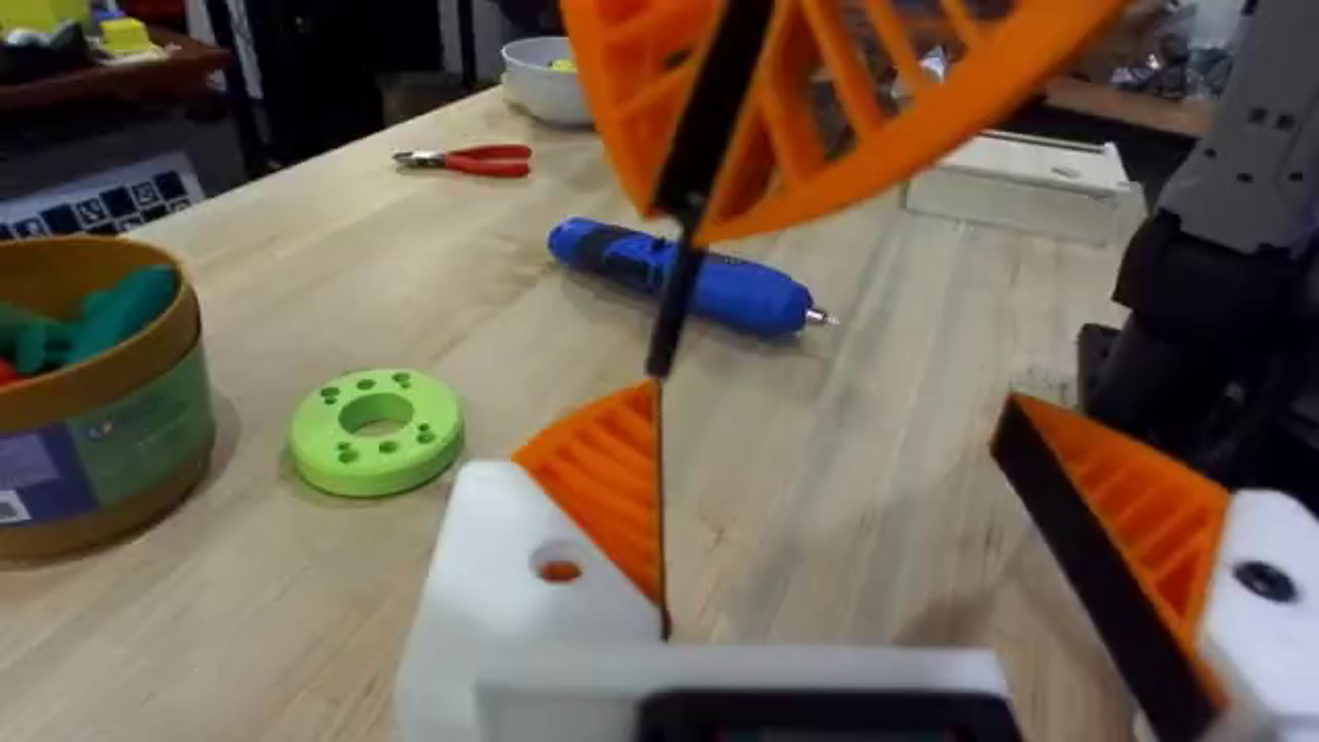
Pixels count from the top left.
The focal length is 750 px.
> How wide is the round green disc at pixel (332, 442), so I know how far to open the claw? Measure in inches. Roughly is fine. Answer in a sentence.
The width across the round green disc at pixel (332, 442) works out to 3 in.
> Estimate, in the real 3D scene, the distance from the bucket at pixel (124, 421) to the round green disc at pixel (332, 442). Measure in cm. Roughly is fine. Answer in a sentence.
As the crow flies, the bucket at pixel (124, 421) to the round green disc at pixel (332, 442) is 9 cm.
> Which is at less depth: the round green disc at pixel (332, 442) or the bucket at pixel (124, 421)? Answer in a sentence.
Looking at the round green disc at pixel (332, 442) and the bucket at pixel (124, 421), the camera sits closer to the bucket.
